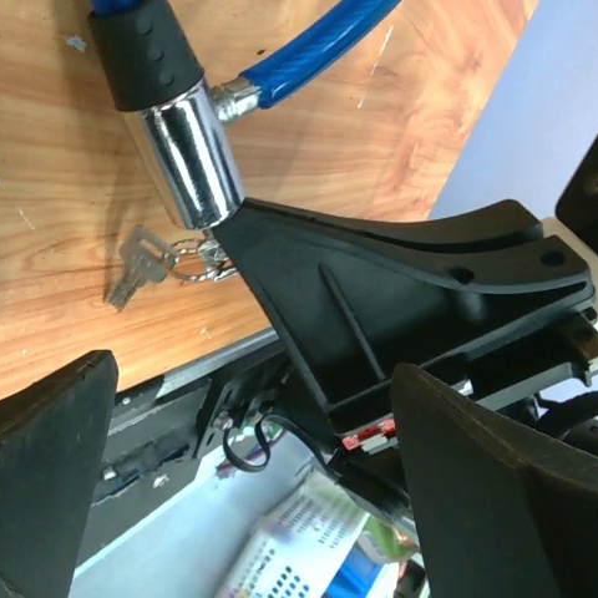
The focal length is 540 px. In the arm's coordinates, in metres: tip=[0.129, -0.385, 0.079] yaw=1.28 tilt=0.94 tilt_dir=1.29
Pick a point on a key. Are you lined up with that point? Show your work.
Key: pixel (150, 256)
Going straight down, the gripper lands at: (79, 260)
Error right in the image ≈ 0.029 m
Error up in the image ≈ -0.020 m
Image right, in the arm's axes = (cos(yaw), sin(yaw)) = (cos(1.28), sin(1.28)) = (0.287, 0.958)
Image up, in the arm's axes = (-sin(yaw), cos(yaw)) = (-0.958, 0.287)
Move = error right × image right + error up × image up = 0.029 × (0.287, 0.958) + (-0.020) × (-0.958, 0.287) = (0.027, 0.022) m
Target = tip + move = (0.129, -0.385) + (0.027, 0.022) = (0.156, -0.363) m
Distance to move = √(0.027² + 0.022²) = 0.035 m
Lined up (within 0.02 m)? 0.035 ≥ 0.02, so no
